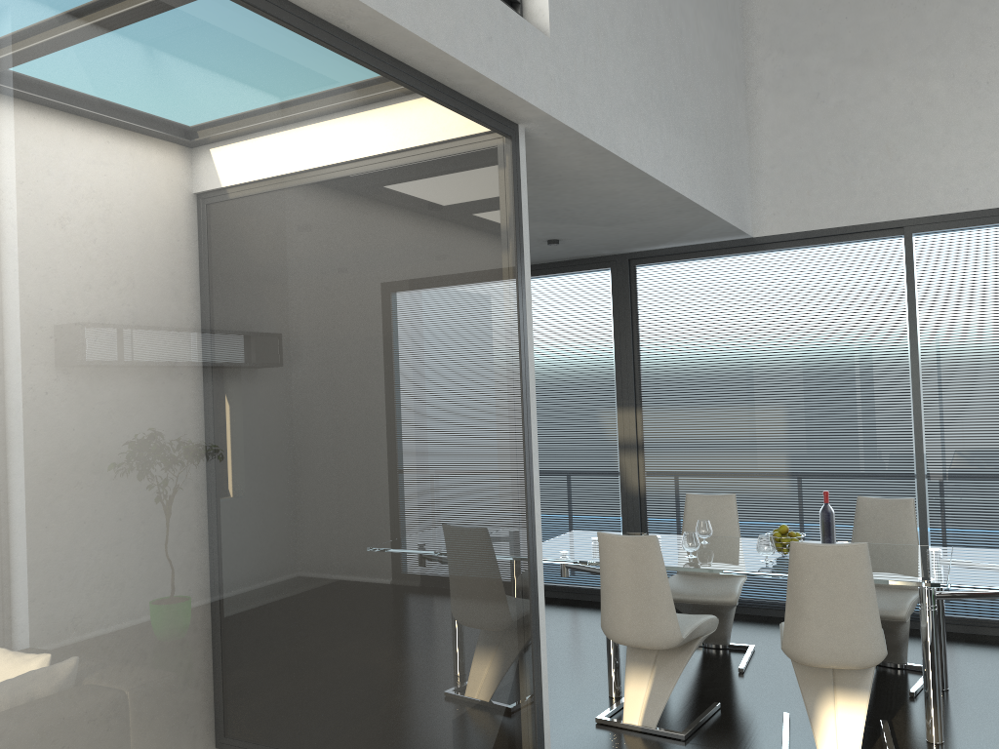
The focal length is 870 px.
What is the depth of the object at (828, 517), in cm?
463.3
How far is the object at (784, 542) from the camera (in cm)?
460.5
